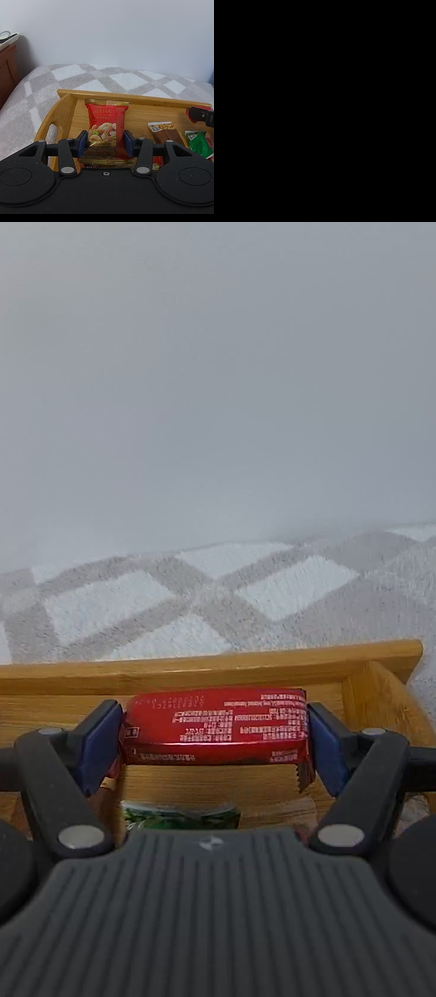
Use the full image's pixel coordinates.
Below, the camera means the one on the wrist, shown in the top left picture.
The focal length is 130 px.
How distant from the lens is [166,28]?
33.7 cm

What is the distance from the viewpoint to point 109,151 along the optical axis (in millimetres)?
126

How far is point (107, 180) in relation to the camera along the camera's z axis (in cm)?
5.5

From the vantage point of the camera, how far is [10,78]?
0.313 m

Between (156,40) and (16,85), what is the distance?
50.0 centimetres

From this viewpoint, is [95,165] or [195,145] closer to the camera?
[95,165]

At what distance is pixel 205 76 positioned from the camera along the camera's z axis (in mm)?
460

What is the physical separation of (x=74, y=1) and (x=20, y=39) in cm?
24.4

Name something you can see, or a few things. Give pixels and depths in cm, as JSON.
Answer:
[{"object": "bamboo tray", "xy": [133, 96], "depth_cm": 25.9}, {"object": "brown peanut bar", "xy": [165, 133], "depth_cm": 20.4}, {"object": "green packet", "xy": [198, 145], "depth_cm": 17.2}]

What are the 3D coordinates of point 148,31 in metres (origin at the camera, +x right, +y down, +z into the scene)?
(0.138, -0.245, 0.352)

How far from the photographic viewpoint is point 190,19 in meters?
0.295

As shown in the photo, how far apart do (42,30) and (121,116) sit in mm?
401

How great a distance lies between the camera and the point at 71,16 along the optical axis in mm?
315

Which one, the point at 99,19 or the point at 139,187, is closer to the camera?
the point at 139,187

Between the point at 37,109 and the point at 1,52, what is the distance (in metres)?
0.219

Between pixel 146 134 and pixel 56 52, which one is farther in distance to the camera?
pixel 56 52

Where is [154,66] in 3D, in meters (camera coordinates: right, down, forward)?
(0.181, -0.153, 0.447)

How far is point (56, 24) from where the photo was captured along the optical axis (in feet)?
1.080
